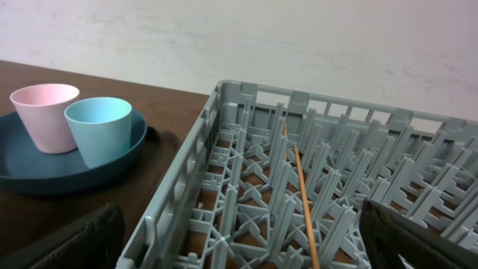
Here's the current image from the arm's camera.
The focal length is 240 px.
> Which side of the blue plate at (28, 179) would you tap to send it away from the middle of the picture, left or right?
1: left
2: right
2
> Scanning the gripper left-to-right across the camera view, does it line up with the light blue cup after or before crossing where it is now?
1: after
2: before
2
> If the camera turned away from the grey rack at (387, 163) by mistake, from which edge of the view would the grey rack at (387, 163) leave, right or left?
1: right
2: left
1
